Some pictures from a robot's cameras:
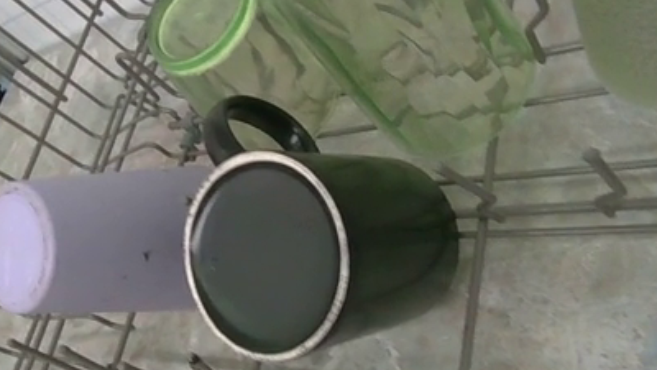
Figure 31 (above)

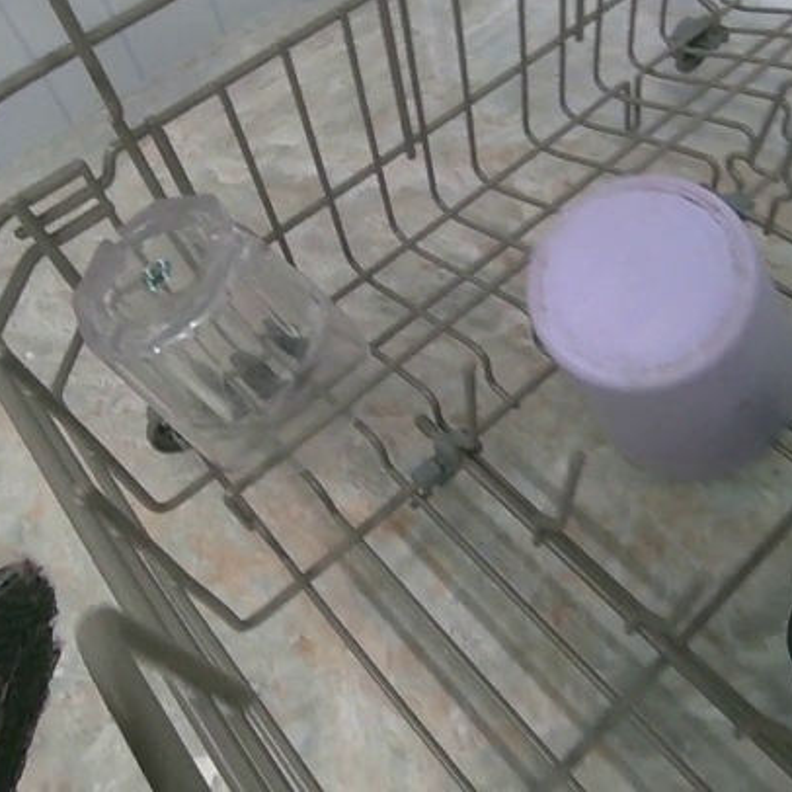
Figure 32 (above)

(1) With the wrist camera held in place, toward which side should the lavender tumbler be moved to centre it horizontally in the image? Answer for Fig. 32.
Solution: left
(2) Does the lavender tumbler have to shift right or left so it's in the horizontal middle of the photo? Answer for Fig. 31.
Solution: right
